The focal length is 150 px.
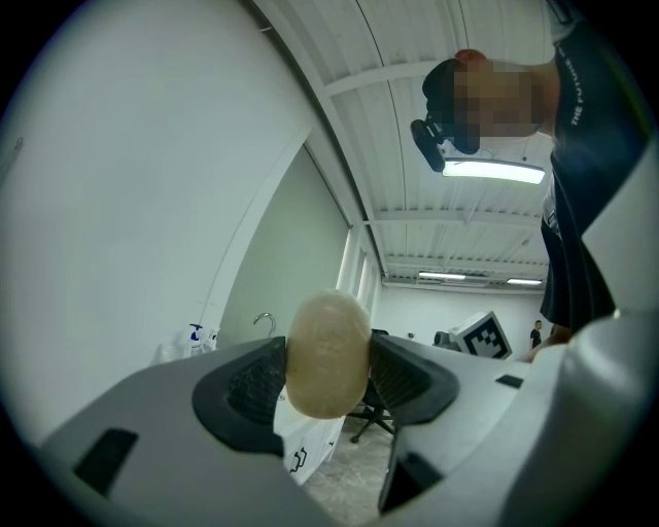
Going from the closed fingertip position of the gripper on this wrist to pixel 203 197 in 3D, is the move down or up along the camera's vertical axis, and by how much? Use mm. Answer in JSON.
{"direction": "up", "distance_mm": 315}

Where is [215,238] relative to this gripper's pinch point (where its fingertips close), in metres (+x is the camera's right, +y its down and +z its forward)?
(-0.479, -0.156, 0.452)

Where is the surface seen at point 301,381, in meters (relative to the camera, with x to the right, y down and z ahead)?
(-0.016, 0.070, 0.078)

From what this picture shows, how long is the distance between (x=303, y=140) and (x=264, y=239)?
2.690ft

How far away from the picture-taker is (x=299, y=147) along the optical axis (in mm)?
976

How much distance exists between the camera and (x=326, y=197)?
1713 mm

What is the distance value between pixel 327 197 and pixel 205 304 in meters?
1.61

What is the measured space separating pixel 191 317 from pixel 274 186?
77.6 centimetres

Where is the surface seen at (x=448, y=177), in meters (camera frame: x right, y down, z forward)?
(1.435, -1.029, 1.465)

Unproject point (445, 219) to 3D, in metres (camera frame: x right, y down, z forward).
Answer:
(1.673, -0.623, 1.898)

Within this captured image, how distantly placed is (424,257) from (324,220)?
295.2 cm

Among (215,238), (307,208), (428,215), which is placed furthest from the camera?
(428,215)

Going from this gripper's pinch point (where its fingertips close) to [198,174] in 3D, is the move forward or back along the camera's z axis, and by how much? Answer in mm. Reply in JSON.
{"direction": "forward", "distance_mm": 345}

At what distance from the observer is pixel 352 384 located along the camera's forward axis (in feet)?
0.25

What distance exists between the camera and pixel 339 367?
77 millimetres

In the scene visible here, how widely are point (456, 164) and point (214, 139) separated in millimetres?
1775

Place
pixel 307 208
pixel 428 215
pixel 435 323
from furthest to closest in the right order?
pixel 435 323, pixel 428 215, pixel 307 208

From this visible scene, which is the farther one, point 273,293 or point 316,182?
point 316,182

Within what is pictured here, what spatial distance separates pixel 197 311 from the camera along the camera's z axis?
1.624 ft

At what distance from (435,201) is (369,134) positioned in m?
1.31

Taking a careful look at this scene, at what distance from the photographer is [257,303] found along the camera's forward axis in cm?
96.7

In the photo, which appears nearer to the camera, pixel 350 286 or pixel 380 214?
pixel 350 286

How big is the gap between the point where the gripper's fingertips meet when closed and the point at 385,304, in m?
5.08

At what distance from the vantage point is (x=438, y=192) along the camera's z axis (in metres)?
1.73

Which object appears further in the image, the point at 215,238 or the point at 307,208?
the point at 307,208

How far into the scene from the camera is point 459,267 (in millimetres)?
3018

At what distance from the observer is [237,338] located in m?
0.82
